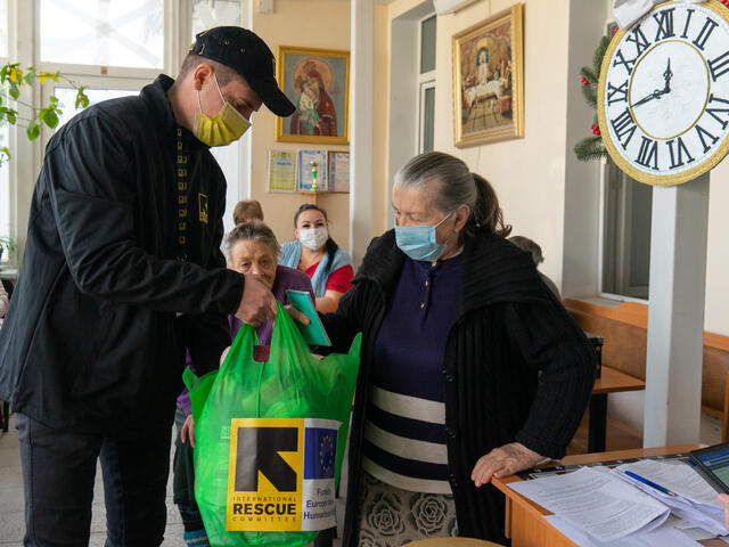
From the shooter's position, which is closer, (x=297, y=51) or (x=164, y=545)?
(x=164, y=545)

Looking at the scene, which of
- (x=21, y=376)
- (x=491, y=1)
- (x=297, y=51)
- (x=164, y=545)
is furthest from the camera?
(x=297, y=51)

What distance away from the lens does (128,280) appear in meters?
1.47

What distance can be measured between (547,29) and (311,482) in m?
3.34

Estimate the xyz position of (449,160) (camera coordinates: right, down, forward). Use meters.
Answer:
(0.21, -0.28, 1.70)

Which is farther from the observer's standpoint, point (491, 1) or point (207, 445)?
point (491, 1)

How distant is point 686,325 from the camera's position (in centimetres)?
172

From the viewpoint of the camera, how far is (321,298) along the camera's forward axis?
169 inches

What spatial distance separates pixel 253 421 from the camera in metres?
1.48

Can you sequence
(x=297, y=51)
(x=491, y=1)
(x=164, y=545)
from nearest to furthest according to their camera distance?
(x=164, y=545) < (x=491, y=1) < (x=297, y=51)

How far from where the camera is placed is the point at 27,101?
702 cm

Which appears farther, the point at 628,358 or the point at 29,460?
the point at 628,358

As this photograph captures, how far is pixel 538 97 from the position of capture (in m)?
4.10

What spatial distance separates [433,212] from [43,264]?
90 cm

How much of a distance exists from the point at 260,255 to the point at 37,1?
5985 millimetres

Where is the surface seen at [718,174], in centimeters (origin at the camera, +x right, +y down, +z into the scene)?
(153, -43, 300)

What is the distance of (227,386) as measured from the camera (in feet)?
5.05

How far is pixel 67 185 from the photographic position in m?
1.51

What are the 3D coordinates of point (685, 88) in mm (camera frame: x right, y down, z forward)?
(713, -412, 1545)

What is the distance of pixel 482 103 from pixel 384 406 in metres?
3.39

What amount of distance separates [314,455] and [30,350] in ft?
2.18

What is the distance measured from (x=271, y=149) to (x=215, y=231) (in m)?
5.03

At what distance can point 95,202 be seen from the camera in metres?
1.48
